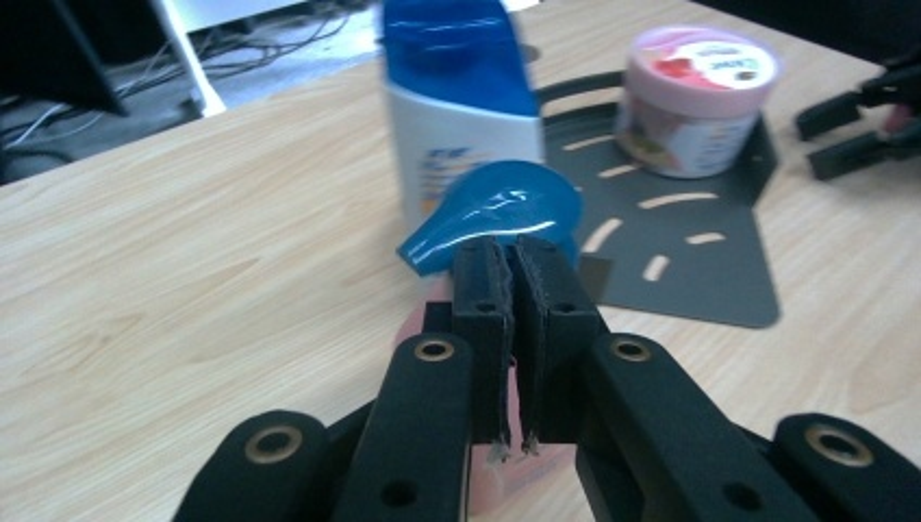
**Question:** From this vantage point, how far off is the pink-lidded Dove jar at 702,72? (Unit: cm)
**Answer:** 30.2 cm

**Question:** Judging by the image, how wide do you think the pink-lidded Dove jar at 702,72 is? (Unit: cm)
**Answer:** 8.5 cm

